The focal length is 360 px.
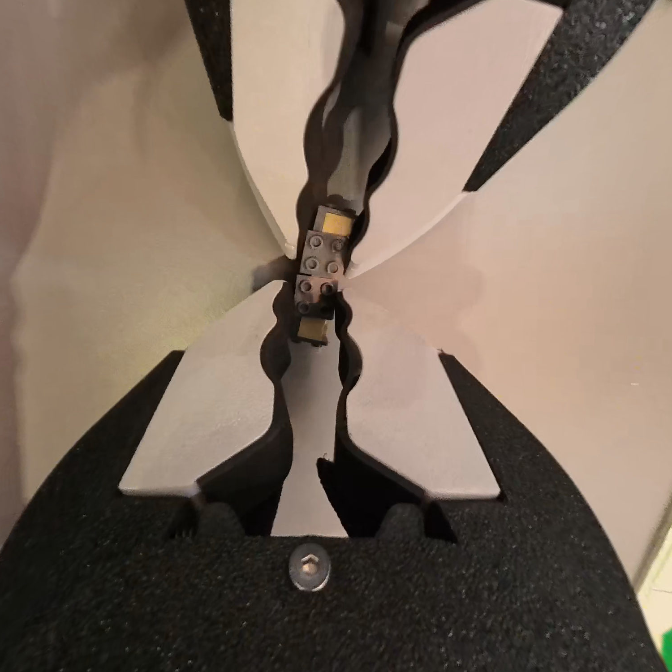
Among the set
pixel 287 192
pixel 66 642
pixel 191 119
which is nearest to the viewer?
pixel 66 642

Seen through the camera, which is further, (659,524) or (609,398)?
(659,524)

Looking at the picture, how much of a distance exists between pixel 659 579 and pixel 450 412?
22.4 cm

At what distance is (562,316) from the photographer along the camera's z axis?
17.1 cm

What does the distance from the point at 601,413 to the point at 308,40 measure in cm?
20.0

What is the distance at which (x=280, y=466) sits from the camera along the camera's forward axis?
7.8cm

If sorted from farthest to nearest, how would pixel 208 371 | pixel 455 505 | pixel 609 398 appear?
1. pixel 609 398
2. pixel 208 371
3. pixel 455 505

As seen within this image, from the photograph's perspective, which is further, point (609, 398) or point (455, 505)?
point (609, 398)

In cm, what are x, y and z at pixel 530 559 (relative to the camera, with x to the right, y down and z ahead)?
(2.9, 3.3, 5.8)

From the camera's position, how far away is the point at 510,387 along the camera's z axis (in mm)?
178

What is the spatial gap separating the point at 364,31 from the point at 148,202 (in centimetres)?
10.8

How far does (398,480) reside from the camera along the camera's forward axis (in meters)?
0.067

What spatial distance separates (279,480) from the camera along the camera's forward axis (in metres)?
0.079

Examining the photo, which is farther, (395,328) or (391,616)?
(395,328)

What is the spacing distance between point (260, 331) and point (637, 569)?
246 mm

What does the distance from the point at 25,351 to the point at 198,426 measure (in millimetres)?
134

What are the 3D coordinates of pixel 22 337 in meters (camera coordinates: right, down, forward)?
(-0.137, 0.000, 0.149)

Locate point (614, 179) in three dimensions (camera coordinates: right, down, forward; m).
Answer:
(0.118, -0.067, 0.158)

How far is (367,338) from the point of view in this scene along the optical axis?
0.328 ft

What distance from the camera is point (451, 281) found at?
0.533 feet

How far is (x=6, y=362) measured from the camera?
15.1 centimetres

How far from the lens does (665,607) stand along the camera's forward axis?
0.215 metres

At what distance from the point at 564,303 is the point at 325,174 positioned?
12.1 cm
